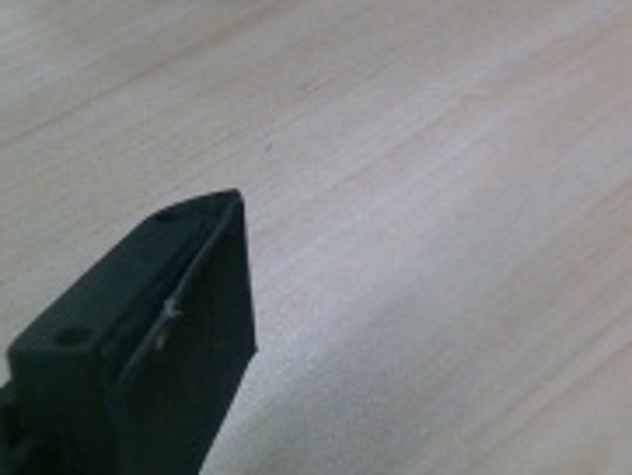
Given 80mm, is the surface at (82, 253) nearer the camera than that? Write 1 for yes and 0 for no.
0
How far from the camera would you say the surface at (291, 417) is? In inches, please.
Looks like 5.6in.
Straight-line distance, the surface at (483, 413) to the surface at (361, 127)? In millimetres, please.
Looks like 67mm.
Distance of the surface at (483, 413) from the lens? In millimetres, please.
Depth: 144mm.
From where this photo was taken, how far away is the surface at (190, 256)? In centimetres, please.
8.4cm from the camera.
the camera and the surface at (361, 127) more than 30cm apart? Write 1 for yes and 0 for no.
0
